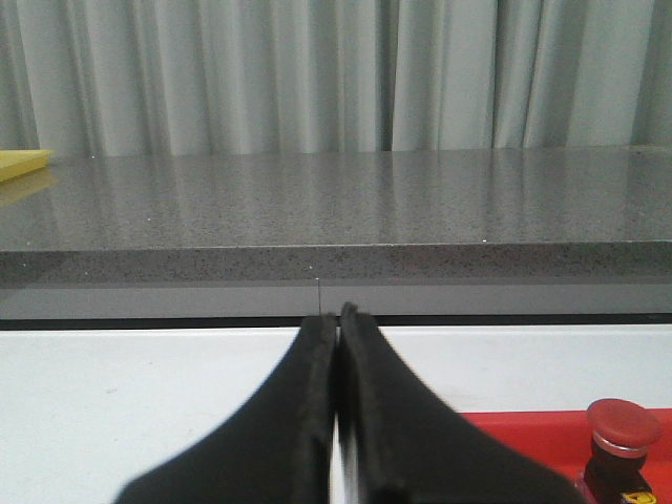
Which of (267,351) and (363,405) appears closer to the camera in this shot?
(363,405)

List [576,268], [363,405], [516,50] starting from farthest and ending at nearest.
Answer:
1. [516,50]
2. [576,268]
3. [363,405]

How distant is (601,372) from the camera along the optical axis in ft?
1.578

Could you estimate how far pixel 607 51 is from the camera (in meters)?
1.030

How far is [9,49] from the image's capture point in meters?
1.063

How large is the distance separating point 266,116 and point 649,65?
0.801m

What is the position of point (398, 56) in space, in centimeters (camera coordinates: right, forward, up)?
(12.2, 102.2, 34.1)

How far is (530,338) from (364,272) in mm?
187

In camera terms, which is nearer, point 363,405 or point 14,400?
point 363,405

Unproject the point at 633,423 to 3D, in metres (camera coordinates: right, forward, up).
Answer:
(0.170, 0.297, -0.111)

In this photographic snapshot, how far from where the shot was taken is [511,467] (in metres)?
0.062

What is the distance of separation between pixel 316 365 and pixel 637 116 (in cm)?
123.0

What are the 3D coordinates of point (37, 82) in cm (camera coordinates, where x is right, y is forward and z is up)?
(-60.9, 105.6, 29.7)

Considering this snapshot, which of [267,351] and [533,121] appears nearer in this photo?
[267,351]

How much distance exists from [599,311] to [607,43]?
27.09 inches

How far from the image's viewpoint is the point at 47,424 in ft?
1.443

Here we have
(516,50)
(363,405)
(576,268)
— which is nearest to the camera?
(363,405)

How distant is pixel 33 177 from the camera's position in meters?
0.973

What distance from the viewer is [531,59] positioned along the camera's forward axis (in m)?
1.039

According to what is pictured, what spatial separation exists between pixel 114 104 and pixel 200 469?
1.157 metres

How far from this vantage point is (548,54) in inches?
40.24

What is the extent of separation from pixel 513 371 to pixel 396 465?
1.540 ft

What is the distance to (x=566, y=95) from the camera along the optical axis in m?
1.066
